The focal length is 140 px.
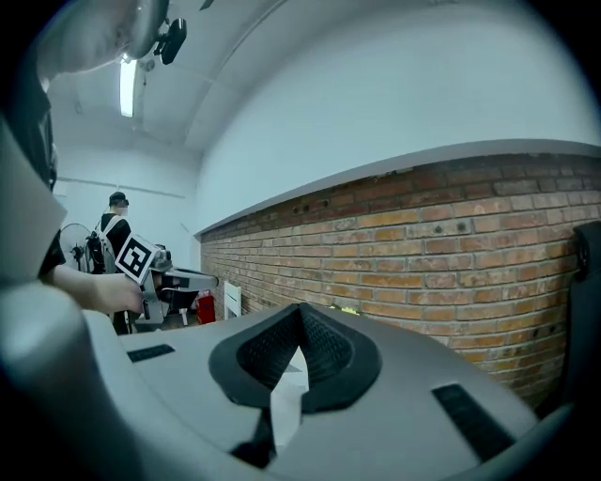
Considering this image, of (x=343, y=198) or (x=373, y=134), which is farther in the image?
(x=343, y=198)

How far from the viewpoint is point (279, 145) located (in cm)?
71.0

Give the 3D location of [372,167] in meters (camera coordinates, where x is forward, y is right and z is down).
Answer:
(0.434, 0.241, -0.241)

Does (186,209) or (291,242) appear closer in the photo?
(291,242)

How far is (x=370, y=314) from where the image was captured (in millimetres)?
500

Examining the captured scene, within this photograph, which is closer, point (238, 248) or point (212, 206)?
point (238, 248)

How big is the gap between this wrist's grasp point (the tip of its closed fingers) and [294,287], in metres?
0.699

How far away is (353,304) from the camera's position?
1.806ft

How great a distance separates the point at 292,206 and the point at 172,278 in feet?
2.271

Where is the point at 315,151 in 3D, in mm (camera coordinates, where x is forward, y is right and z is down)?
(549, 57, -364)

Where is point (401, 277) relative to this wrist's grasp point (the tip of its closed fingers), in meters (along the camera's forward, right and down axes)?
(0.339, 0.365, 0.093)

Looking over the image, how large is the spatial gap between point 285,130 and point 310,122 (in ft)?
0.580

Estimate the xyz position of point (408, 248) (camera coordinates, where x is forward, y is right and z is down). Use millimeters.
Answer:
(440, 377, 40)

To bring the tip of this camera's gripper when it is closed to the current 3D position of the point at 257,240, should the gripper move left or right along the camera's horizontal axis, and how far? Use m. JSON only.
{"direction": "left", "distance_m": 0.323}

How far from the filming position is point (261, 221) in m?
1.008

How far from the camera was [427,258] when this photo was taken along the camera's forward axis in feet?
1.292

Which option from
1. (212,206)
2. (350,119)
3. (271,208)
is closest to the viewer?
(350,119)

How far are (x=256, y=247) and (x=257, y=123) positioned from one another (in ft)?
3.218

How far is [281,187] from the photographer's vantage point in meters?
0.672

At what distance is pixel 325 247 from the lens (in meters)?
0.660

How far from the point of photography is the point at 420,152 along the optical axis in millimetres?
316

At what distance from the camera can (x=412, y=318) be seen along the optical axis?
398mm

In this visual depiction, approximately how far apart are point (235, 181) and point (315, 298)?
103.4 centimetres

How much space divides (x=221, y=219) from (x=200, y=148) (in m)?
2.358

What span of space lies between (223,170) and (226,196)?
381mm

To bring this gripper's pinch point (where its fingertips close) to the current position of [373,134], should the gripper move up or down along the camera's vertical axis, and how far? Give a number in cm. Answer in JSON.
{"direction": "up", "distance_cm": 40.7}

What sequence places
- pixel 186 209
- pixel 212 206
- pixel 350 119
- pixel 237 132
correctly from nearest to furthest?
pixel 350 119 → pixel 237 132 → pixel 212 206 → pixel 186 209
